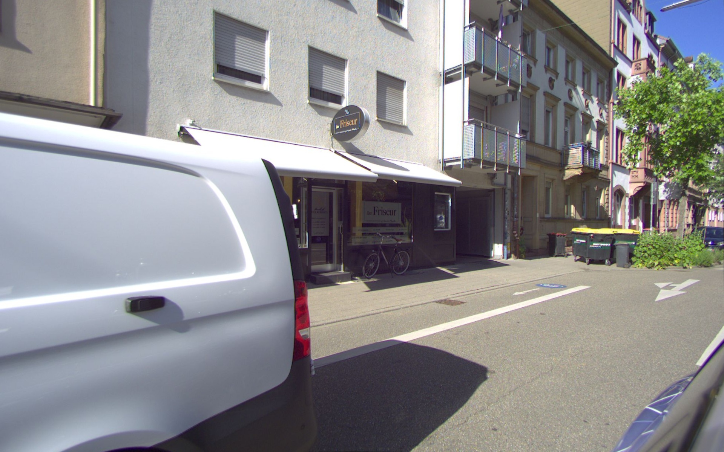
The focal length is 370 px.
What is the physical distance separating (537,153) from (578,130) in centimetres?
486

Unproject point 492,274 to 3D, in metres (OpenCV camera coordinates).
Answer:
(3.96, 1.49, 10.95)

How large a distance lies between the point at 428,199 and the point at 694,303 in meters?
6.62

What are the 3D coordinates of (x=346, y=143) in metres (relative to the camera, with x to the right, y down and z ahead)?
(-0.28, -1.95, 9.67)

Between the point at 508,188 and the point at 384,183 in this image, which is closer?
the point at 384,183

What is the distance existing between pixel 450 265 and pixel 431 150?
3669 mm

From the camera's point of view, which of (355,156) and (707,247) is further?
(707,247)

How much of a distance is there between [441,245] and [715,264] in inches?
435

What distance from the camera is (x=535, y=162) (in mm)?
16227

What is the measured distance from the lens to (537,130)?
54.4 ft

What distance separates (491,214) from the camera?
597 inches

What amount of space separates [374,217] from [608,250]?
9.88 metres

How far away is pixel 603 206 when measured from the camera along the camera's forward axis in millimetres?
22546

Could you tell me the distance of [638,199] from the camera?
27.6 meters

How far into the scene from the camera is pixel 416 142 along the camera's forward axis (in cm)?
1146

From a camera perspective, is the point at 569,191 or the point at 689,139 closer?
the point at 689,139

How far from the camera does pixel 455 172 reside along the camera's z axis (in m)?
12.7

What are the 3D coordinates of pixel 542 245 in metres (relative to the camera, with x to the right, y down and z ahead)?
(8.26, 1.04, 16.75)

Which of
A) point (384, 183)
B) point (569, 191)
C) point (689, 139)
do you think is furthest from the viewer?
point (569, 191)

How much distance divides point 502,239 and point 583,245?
10.1 feet

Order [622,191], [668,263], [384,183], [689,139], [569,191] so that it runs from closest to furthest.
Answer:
1. [384,183]
2. [668,263]
3. [689,139]
4. [569,191]
5. [622,191]

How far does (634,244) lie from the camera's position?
47.2ft

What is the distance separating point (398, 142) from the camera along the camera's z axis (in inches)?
430
